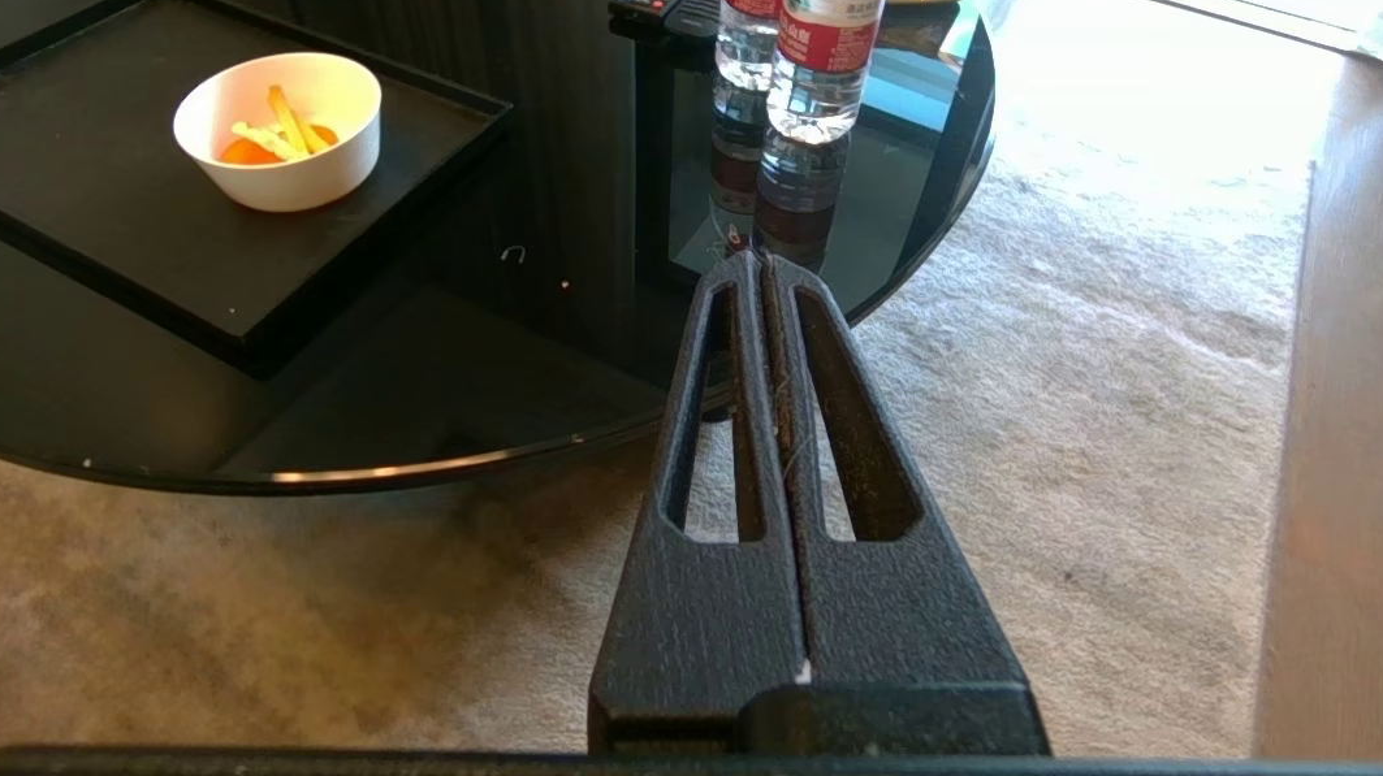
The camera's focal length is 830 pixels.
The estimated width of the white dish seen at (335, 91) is 12.0cm.
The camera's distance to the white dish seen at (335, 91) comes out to 54.8cm.
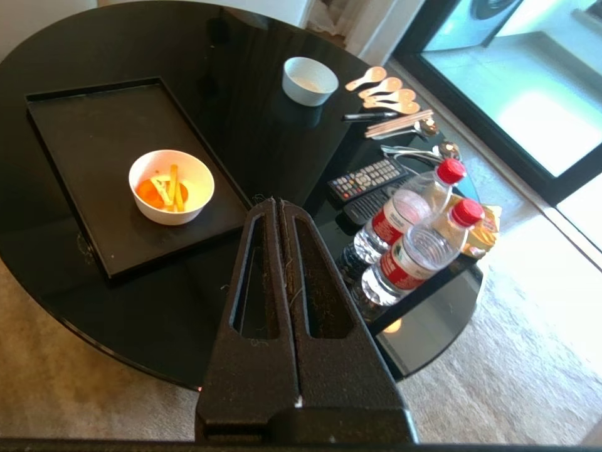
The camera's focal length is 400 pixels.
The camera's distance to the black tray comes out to 66.9cm.
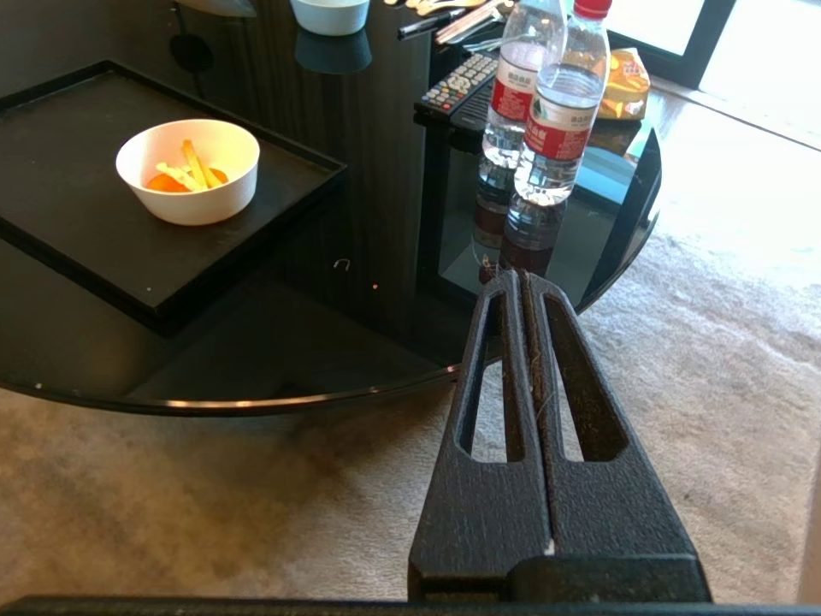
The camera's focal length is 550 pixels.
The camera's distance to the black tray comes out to 54.4cm.
